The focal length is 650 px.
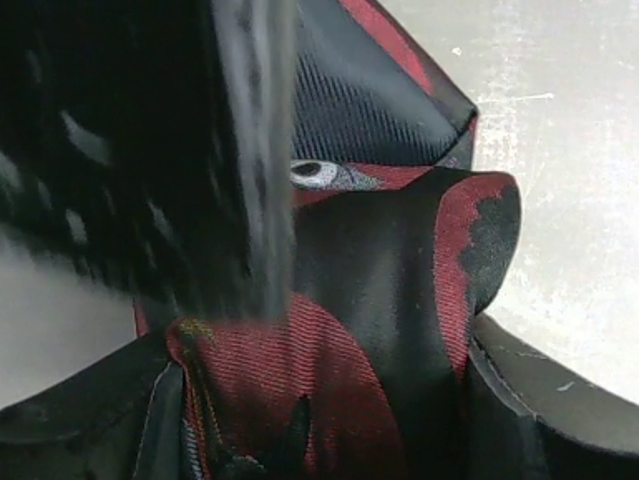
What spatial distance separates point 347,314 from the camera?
0.294 feet

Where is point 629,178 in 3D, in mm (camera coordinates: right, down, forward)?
(76, -15, 156)

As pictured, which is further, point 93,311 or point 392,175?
point 93,311

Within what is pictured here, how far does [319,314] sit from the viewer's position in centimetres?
9.0

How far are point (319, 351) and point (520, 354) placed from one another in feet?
0.101

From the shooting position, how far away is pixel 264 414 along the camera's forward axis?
0.091 metres

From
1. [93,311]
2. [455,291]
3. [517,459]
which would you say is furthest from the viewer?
[93,311]

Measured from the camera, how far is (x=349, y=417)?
0.299 ft

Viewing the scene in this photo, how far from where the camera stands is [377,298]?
0.090 metres

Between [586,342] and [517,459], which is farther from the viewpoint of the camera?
[586,342]

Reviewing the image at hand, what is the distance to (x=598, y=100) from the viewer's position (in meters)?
0.151

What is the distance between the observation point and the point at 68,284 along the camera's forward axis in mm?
149

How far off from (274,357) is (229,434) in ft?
0.043

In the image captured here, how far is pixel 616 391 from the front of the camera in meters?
0.169

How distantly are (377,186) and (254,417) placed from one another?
0.127 feet

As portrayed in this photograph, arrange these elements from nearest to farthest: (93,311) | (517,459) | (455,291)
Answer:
(517,459), (455,291), (93,311)

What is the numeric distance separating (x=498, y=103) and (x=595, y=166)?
2.9 centimetres

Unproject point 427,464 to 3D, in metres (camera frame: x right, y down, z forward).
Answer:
(0.015, 0.032, 0.093)

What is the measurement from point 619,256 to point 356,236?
0.098 meters

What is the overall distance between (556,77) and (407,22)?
38mm

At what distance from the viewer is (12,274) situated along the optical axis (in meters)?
0.147

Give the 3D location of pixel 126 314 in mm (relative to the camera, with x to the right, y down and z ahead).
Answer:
(-45, 17, 152)

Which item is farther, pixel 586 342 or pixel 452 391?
pixel 586 342
